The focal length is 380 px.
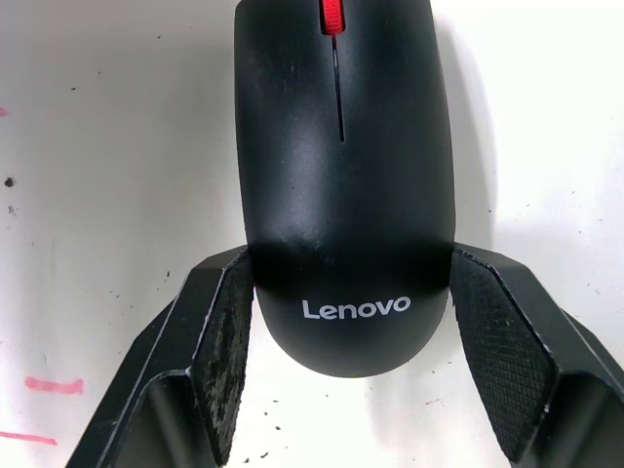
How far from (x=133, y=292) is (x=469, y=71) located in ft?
0.44

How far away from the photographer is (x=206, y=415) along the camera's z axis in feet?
0.21

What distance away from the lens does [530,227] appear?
124 millimetres

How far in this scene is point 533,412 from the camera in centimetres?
6.3

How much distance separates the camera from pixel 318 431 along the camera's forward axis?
13.1cm

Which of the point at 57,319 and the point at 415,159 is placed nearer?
the point at 415,159

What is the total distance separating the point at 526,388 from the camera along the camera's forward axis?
64 mm

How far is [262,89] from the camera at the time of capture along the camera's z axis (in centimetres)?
10.2

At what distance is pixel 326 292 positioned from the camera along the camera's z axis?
9.2 cm

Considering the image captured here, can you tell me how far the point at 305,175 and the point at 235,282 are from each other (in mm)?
31

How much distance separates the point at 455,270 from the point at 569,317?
1.35 inches

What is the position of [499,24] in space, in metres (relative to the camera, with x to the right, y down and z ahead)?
(0.062, -0.067, 0.123)

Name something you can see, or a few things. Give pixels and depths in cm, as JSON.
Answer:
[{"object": "red wheel", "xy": [332, 14], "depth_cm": 9.7}]

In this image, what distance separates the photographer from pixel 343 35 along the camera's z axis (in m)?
0.10

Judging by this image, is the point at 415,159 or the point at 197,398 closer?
the point at 197,398

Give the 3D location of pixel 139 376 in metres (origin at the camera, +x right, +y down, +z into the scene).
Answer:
(-0.026, 0.023, 0.059)

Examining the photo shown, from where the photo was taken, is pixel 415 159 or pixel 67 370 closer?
pixel 415 159

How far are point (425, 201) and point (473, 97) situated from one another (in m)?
0.05
